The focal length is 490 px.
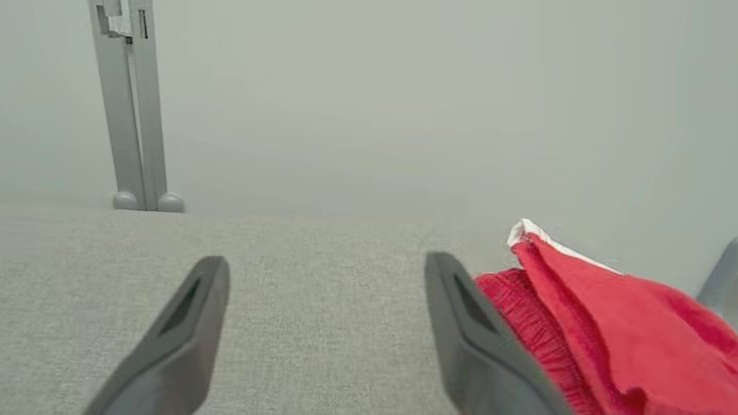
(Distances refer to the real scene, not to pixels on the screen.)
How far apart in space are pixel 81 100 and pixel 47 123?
0.067m

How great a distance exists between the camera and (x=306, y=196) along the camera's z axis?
2.488ft

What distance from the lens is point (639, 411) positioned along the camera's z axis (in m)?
0.205

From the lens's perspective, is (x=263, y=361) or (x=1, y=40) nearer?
(x=263, y=361)

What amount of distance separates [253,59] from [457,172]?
1.120 ft

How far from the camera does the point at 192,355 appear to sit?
0.078 m

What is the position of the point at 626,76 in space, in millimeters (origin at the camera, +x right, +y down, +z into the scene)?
(352, -180, 728)

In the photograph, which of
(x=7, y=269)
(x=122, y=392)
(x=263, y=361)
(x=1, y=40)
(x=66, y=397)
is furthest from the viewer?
(x=1, y=40)

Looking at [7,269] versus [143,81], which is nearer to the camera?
[7,269]

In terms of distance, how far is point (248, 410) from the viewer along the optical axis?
0.833ft

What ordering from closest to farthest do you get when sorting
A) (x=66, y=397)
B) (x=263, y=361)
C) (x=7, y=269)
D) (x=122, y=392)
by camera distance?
(x=122, y=392) → (x=66, y=397) → (x=263, y=361) → (x=7, y=269)

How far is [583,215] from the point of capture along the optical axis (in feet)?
2.727

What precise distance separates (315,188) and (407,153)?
0.148 metres

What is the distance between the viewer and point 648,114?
0.760 meters

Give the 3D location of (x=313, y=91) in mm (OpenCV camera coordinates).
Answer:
(-78, -160, 682)

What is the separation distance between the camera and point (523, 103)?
0.729 meters

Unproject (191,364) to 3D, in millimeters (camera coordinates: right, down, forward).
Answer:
(-29, 26, 78)

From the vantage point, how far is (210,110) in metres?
0.679

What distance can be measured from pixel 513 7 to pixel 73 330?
625 mm

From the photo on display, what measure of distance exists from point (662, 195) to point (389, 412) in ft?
2.387

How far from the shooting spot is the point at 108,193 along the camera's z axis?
71.7 centimetres

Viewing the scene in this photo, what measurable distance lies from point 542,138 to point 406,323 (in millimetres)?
508
